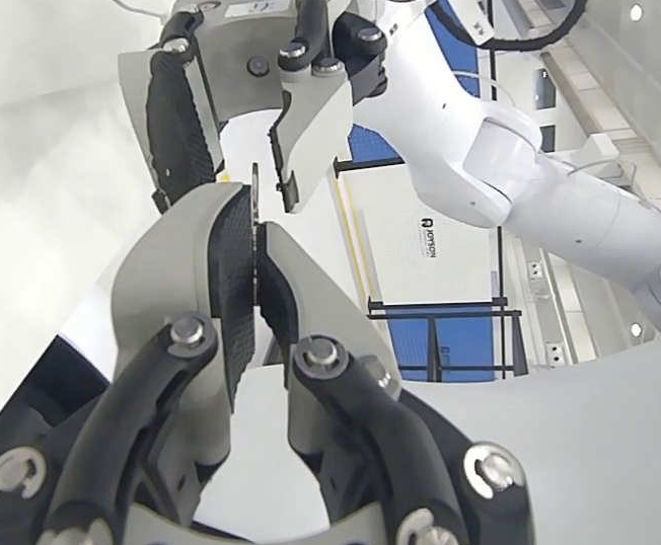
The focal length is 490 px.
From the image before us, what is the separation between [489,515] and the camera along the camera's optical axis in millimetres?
76

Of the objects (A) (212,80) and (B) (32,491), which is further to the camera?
(A) (212,80)

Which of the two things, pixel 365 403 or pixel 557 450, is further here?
pixel 557 450

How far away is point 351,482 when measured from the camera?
0.084m

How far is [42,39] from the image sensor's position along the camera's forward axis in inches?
10.23

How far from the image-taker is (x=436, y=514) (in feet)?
0.221

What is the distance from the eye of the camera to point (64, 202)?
28.5 cm

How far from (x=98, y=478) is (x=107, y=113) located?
322 mm

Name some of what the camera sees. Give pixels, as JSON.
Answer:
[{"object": "key", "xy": [254, 200]}]

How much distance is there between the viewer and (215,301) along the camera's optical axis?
0.095m

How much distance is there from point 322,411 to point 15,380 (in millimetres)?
242

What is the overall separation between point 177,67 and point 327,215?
3.351 m

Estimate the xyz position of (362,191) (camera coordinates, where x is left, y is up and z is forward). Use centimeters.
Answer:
(-24.2, 61.6, 372.8)

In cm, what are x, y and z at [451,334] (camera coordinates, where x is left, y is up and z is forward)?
(-89.1, -45.6, 378.0)

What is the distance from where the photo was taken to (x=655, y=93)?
5.508m

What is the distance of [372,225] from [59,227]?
11.966 ft

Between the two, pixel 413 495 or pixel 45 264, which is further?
pixel 45 264

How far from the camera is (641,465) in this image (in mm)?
351
